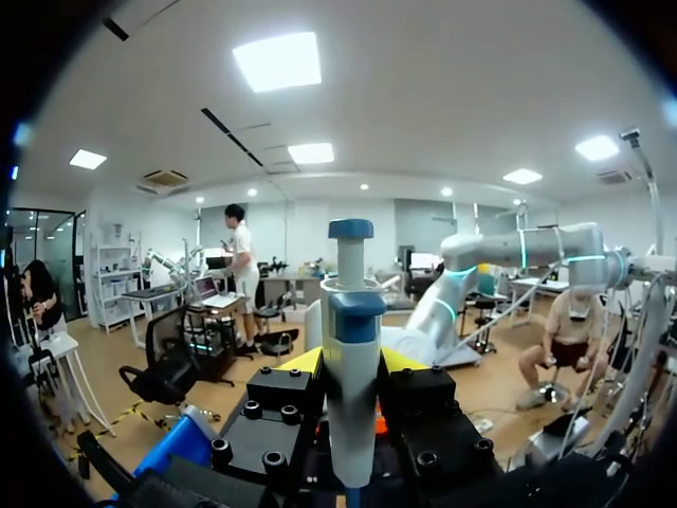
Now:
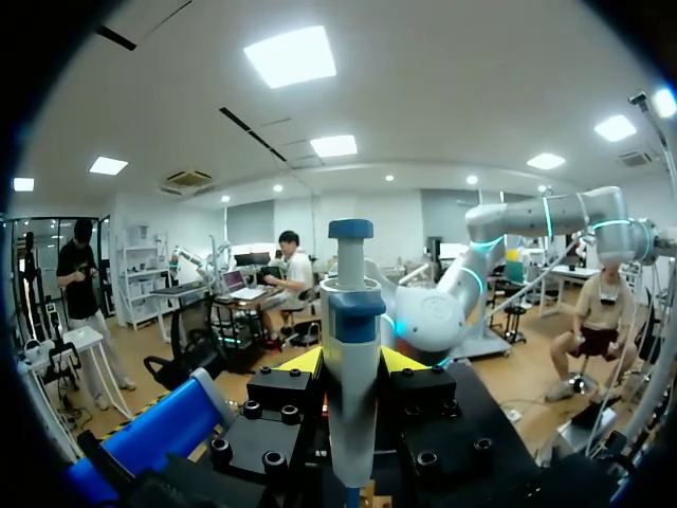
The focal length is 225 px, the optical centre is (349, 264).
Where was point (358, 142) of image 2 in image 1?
[335, 151]
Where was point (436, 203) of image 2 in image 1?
[409, 213]
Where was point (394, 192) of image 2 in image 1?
[367, 201]
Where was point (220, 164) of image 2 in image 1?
[197, 165]
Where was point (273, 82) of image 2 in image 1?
[257, 85]
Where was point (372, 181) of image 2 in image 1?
[347, 189]
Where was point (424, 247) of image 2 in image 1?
[395, 256]
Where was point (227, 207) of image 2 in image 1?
[201, 209]
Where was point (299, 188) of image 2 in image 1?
[274, 194]
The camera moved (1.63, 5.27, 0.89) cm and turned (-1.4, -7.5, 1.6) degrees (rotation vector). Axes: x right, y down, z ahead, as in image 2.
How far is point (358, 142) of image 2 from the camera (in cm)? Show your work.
Match in image 1: (335, 151)
Lens distortion: too large to triangulate
Depth ≈ 288.0 cm
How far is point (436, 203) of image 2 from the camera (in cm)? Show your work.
Match in image 1: (409, 213)
Lens distortion: too large to triangulate
Depth ≈ 515.6 cm
